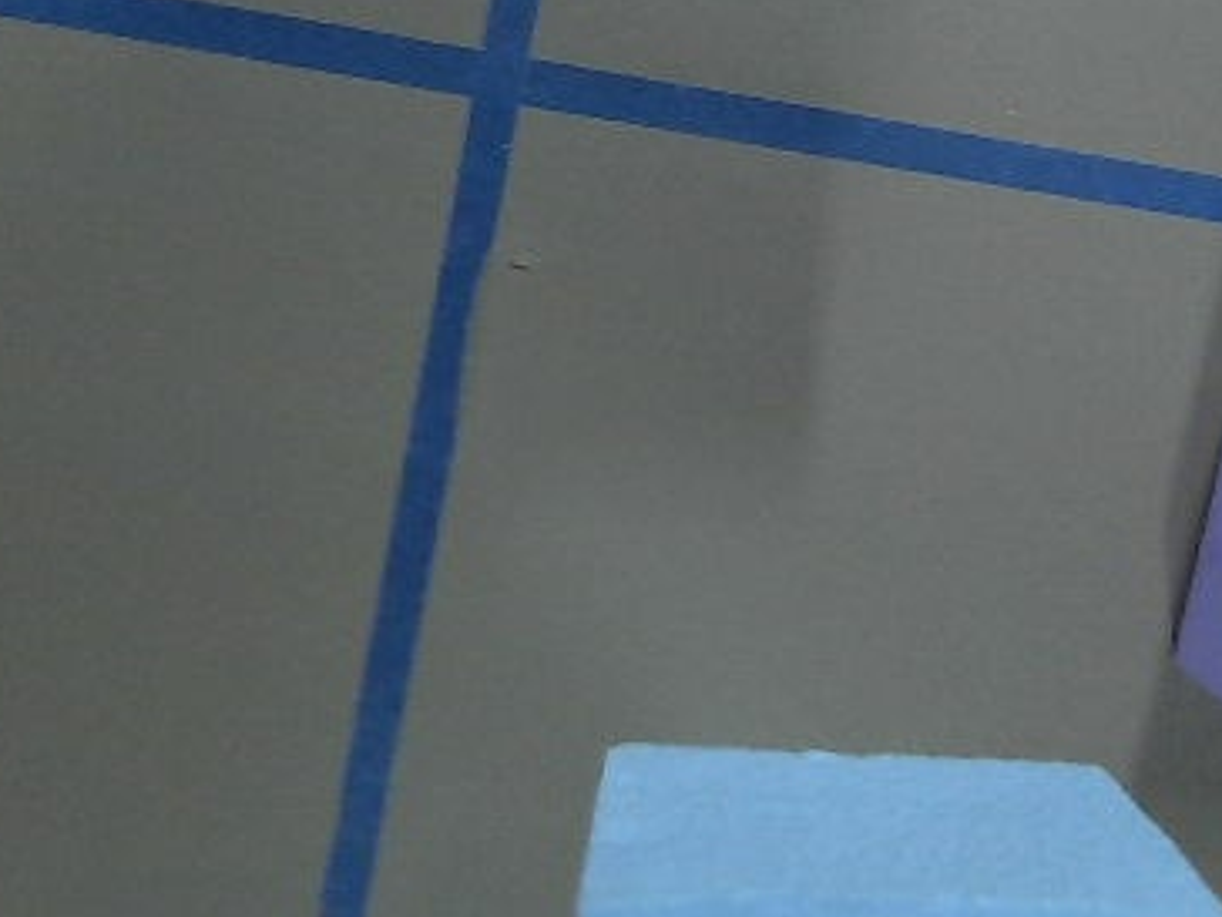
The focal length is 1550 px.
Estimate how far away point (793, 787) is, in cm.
16.3
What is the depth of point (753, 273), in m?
0.33
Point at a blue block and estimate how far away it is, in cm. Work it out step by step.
Pixel: (780, 901)
Edges: (582, 900), (1216, 900)
Size in pixels = 1216 − 582 = 634 px
Real size ≈ 5.8 cm
Depth = focal length × real size ÷ size in pixels = 1550 × 5.8 ÷ 634 = 14.2 cm
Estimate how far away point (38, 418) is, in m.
0.32
